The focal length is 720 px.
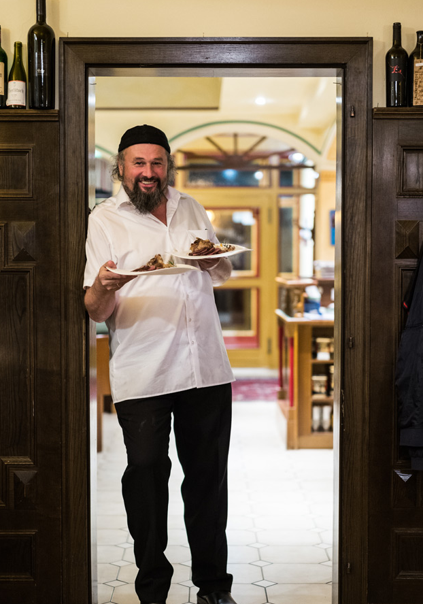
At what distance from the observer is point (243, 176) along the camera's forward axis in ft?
32.5

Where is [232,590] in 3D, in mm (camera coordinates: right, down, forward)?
(93, 1254, 3083)

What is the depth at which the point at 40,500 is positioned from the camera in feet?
9.10

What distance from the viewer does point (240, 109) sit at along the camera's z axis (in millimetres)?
7879

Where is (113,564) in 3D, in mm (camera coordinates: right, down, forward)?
(-467, 1254, 3400)

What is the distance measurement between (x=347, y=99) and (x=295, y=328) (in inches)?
125

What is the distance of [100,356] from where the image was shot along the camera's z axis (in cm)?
579

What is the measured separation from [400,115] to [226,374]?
1.17 m

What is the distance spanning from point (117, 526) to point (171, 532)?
12.8 inches

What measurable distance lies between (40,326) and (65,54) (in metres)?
1.03

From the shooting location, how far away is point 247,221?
9.98 metres

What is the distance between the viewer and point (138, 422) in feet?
8.68

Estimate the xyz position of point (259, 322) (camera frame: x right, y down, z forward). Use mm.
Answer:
(667, 289, 9949)

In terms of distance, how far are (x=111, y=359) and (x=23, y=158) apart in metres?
0.83

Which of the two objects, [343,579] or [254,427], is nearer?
[343,579]

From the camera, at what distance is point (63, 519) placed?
109 inches

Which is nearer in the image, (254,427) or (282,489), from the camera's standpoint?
(282,489)

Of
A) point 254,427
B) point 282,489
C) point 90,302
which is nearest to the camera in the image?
point 90,302

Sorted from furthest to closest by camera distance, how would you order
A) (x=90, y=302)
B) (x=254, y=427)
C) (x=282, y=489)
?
(x=254, y=427)
(x=282, y=489)
(x=90, y=302)

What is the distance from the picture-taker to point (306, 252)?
9.77 metres

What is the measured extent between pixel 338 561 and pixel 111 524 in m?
1.60

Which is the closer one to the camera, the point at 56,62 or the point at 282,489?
the point at 56,62

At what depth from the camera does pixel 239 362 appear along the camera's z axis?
997 cm
